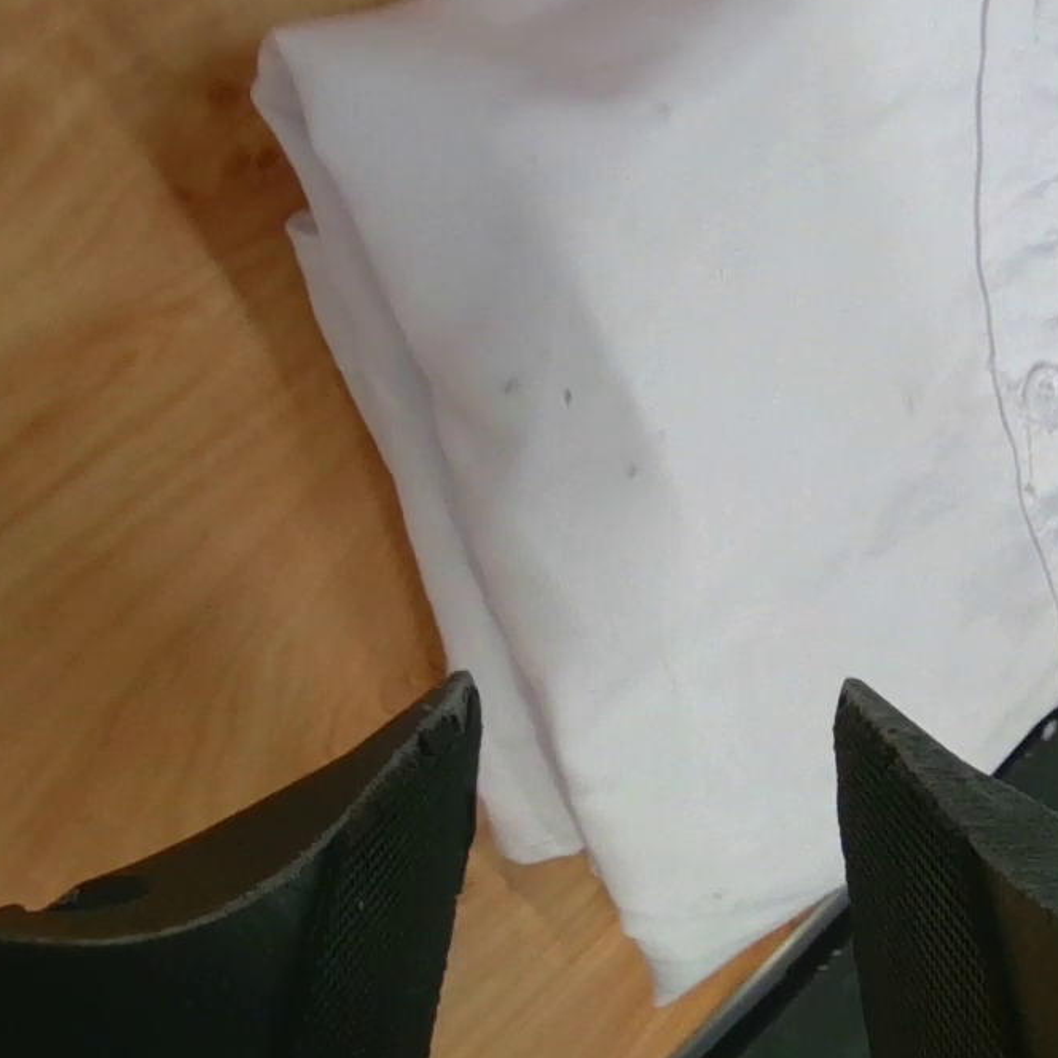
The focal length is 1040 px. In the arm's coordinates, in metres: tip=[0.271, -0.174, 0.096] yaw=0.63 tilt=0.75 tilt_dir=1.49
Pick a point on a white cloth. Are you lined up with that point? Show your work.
White cloth: pixel (861, 297)
Spot straight below the gripper: (531, 611)
Offset right in the image ≈ 0.073 m
Offset up in the image ≈ 0.052 m
Image right, in the arm's axes = (cos(yaw), sin(yaw)) = (cos(0.63), sin(0.63)) = (0.808, 0.589)
Image up, in the arm's axes = (-sin(yaw), cos(yaw)) = (-0.589, 0.808)
Move = offset right * image right + offset up * image up = 0.073 * (0.808, 0.589) + 0.052 * (-0.589, 0.808) = (0.028, 0.085) m
New position = tip + move = (0.271, -0.174) + (0.028, 0.085) = (0.299, -0.089) m
Distance to move = sqrt(0.028^2 + 0.085^2) = 0.089 m
Lined up (within 0.02 m)? 0.089 >= 0.02, so no
